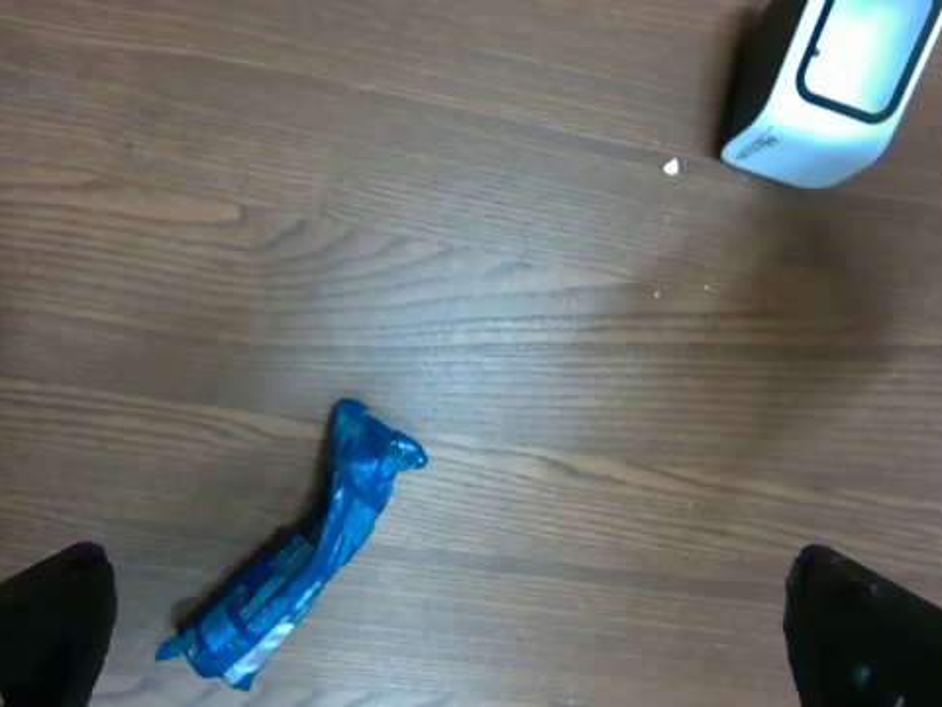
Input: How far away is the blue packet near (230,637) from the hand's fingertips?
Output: 30 centimetres.
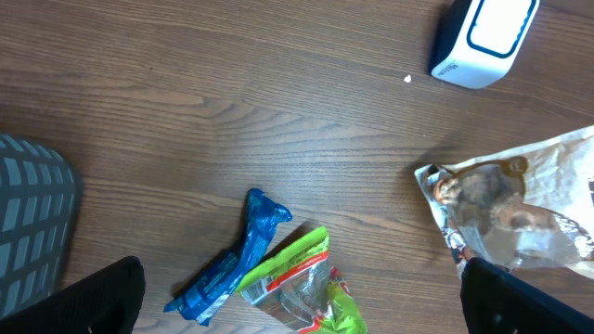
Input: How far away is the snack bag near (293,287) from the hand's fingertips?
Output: 27 centimetres.
